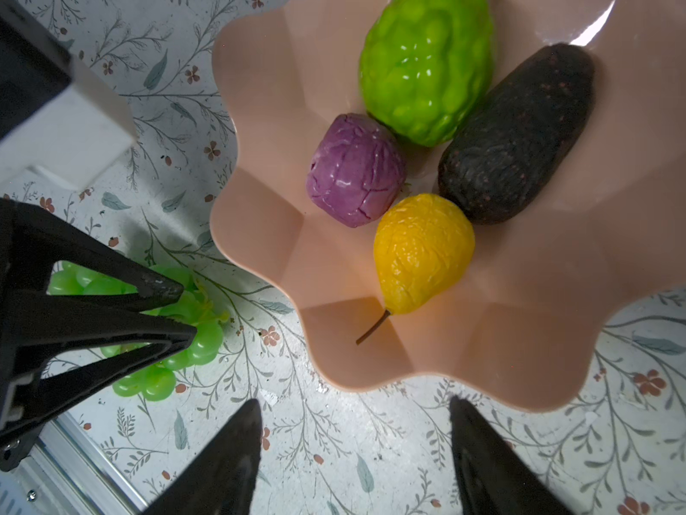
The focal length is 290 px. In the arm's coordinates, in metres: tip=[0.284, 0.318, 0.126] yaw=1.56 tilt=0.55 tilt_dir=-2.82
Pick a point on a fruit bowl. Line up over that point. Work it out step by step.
Fruit bowl: at (541, 312)
Going straight down, the gripper lands at: (377, 360)
Error right in the picture: about 0.085 m
Error up in the picture: about 0.022 m
Picture right, in the arm's axes = (cos(yaw), sin(yaw)) = (cos(1.56), sin(1.56)) = (0.011, 1.000)
Picture up, in the arm's axes = (-sin(yaw), cos(yaw)) = (-1.000, 0.011)
Move = error right * picture right + error up * picture up = 0.085 * (0.011, 1.000) + 0.022 * (-1.000, 0.011) = (-0.021, 0.085) m
Target = tip + move = (0.284, 0.318) + (-0.021, 0.085) = (0.263, 0.403) m
Length of the move = sqrt((-0.021)^2 + 0.085^2) = 0.088 m
Lined up to begin with (within 0.02 m)? 0.088 >= 0.02, so no
